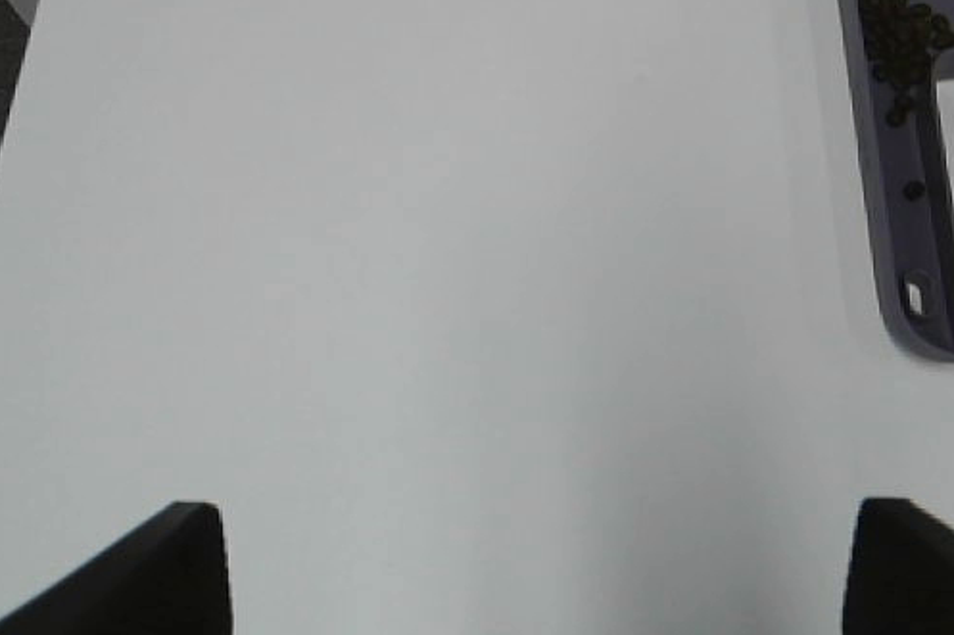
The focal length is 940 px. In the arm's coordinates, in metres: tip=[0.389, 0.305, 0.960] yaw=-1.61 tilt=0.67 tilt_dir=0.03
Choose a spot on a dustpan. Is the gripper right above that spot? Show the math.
Dustpan: at (928, 110)
Going straight down, the gripper lands at: (556, 603)
Offset right in the image ≈ 0.162 m
Offset up in the image ≈ 0.208 m
Image right, in the arm's axes = (cos(yaw), sin(yaw)) = (cos(-1.61), sin(-1.61)) = (-0.039, -0.999)
Image up, in the arm's axes = (-sin(yaw), cos(yaw)) = (0.999, -0.039)
Move = offset right × image right + offset up × image up = 0.162 × (-0.039, -0.999) + 0.208 × (0.999, -0.039) = (0.201, -0.170) m
Target = tip + move = (0.389, 0.305) + (0.201, -0.170) = (0.590, 0.135) m
Length of the move = √(0.201² + (-0.170)²) = 0.263 m
Lined up (within 0.02 m)? 0.263 ≥ 0.02, so no
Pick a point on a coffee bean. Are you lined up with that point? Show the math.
Coffee bean: at (903, 25)
Going straight down, the gripper lands at: (556, 603)
Offset right in the image ≈ 0.160 m
Offset up in the image ≈ 0.258 m
Image right, in the arm's axes = (cos(yaw), sin(yaw)) = (cos(-1.61), sin(-1.61)) = (-0.039, -0.999)
Image up, in the arm's axes = (-sin(yaw), cos(yaw)) = (0.999, -0.039)
Move = offset right × image right + offset up × image up = 0.160 × (-0.039, -0.999) + 0.258 × (0.999, -0.039) = (0.252, -0.170) m
Target = tip + move = (0.389, 0.305) + (0.252, -0.170) = (0.641, 0.135) m
Length of the move = √(0.252² + (-0.170)²) = 0.304 m
Lined up (within 0.02 m)? 0.304 ≥ 0.02, so no
